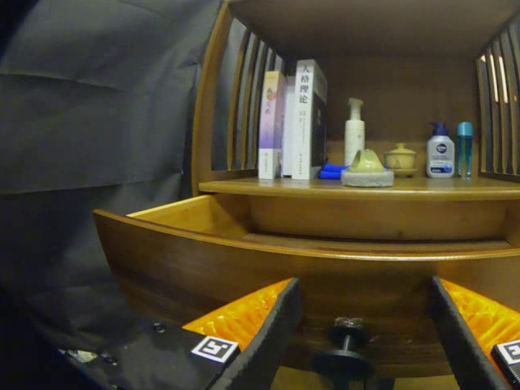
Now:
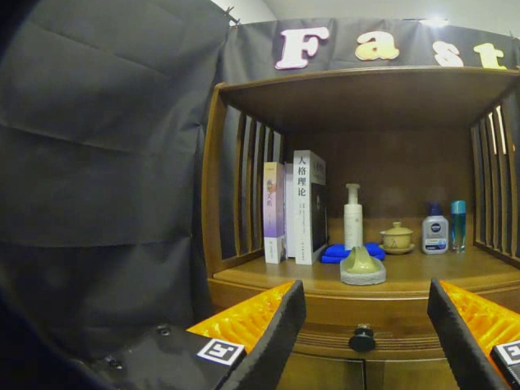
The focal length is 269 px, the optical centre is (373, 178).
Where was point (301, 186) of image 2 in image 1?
[303, 94]
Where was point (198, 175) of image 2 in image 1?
[193, 112]
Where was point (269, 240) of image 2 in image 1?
[265, 151]
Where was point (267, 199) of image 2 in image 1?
[265, 108]
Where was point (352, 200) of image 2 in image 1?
[354, 116]
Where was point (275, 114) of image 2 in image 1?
[280, 34]
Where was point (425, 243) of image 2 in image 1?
[430, 165]
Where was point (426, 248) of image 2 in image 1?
[431, 170]
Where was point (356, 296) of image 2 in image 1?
[361, 197]
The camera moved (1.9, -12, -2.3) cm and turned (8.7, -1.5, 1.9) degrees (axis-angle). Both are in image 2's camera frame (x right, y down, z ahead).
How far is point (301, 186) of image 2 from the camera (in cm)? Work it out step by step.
Same point in image 1: (303, 94)
Lens distortion: too large to triangulate
Depth ≈ 53.3 cm
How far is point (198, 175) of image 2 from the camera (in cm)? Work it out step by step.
Same point in image 1: (193, 112)
Lens distortion: too large to triangulate
Depth ≈ 89.9 cm
